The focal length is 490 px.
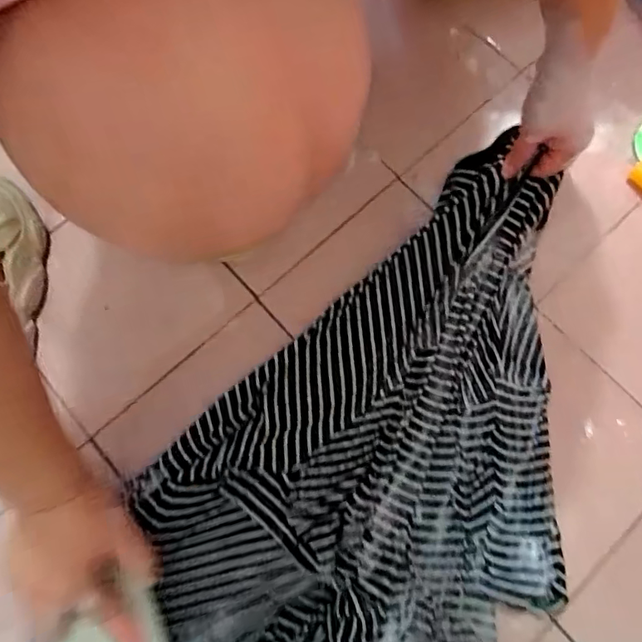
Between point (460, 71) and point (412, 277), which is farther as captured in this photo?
point (460, 71)

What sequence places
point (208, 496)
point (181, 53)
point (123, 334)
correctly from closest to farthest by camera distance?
point (181, 53) → point (208, 496) → point (123, 334)

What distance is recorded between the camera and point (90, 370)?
0.505 m

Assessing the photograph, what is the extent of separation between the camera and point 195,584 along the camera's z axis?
43.6 cm

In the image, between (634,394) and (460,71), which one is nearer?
(634,394)

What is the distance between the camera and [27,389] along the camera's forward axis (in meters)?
0.361

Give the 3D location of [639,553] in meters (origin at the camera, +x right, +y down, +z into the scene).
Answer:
(0.299, 0.219, 0.427)

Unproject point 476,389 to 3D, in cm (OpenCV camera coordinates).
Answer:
(15.1, 6.6, 45.9)

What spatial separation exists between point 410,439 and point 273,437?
127mm

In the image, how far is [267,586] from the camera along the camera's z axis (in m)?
0.436

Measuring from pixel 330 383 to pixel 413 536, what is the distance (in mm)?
158

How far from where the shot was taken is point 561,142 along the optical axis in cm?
42.4

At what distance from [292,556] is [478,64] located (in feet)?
1.848

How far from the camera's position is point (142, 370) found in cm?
52.6

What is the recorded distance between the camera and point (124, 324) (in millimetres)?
530

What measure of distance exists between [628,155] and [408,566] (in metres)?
0.488

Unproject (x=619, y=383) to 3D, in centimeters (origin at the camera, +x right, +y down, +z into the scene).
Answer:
(29.5, 6.2, 45.2)

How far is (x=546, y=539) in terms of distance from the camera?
0.415 m

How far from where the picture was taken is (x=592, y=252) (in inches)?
19.16

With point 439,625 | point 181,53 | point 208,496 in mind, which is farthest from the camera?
point 208,496

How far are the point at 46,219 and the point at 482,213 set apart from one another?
449 millimetres

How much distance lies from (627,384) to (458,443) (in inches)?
7.08

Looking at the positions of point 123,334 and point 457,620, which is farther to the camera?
point 123,334
